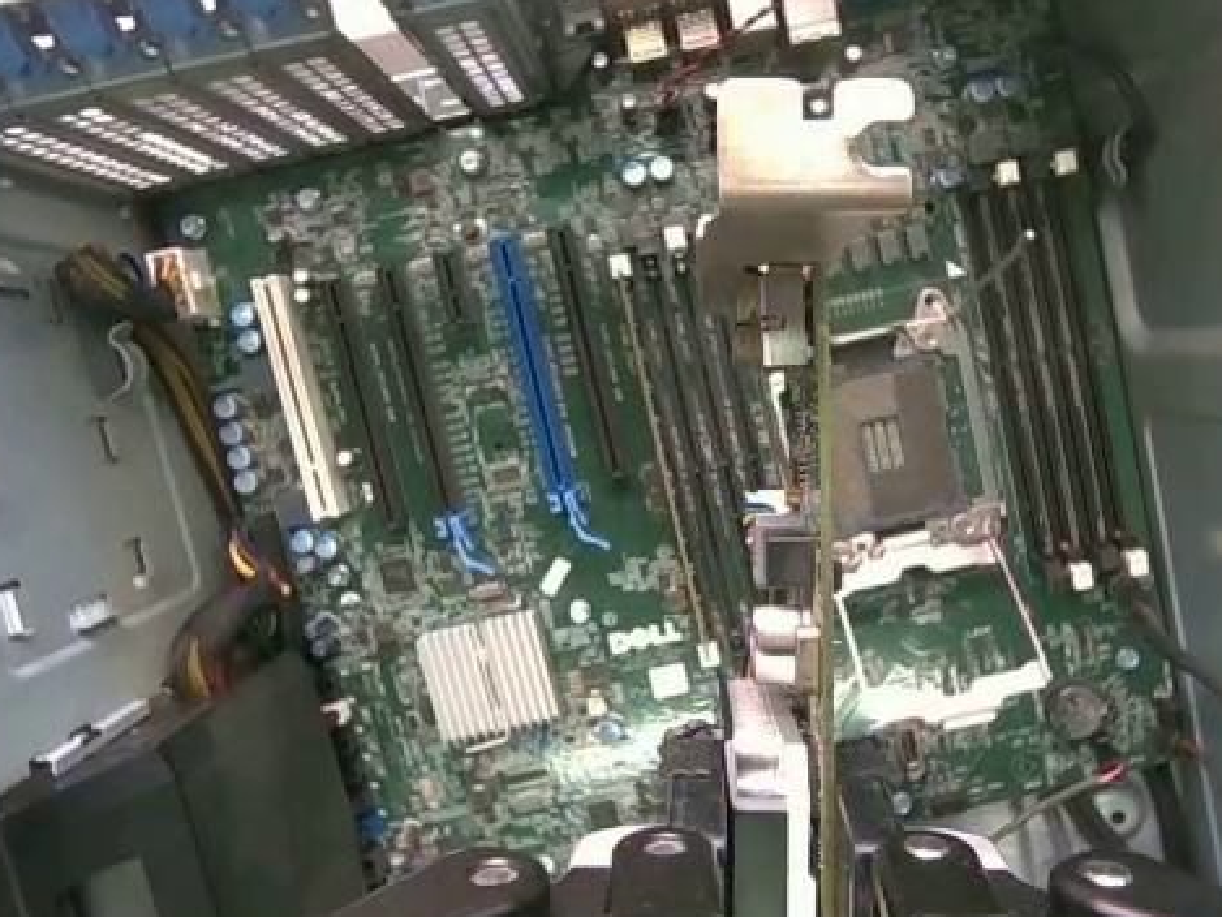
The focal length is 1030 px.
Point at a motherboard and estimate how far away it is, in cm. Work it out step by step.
Position in the image: (504, 436)
Endpoints: (288, 537), (1114, 331)
Size in pixels = √((1114 − 288)² + (537 − 331)²) = 851 px
Physical size ≈ 30.6 cm
Depth = focal length × physical size ÷ size in pixels = 1030 × 30.6 ÷ 851 = 37.0 cm
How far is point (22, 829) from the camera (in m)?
0.232
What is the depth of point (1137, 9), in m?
0.306
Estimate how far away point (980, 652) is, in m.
0.381
